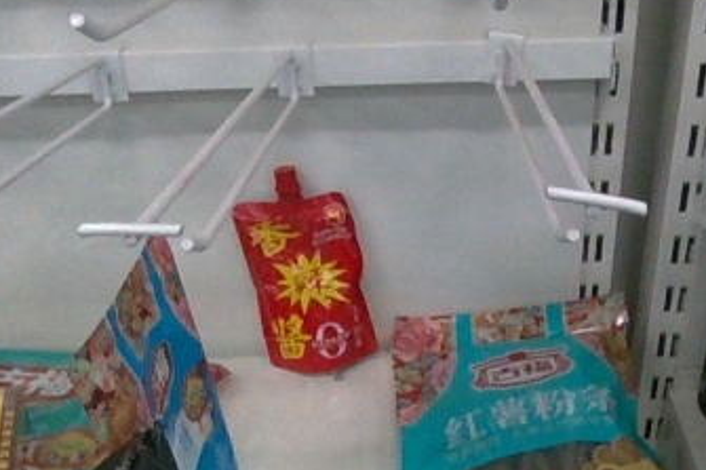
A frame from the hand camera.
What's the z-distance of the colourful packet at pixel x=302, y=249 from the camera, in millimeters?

Roughly 688 millimeters from the viewpoint.

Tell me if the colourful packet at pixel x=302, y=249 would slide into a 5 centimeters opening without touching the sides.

No.

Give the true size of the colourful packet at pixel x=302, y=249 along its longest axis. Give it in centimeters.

It comes to about 17.5 centimeters.

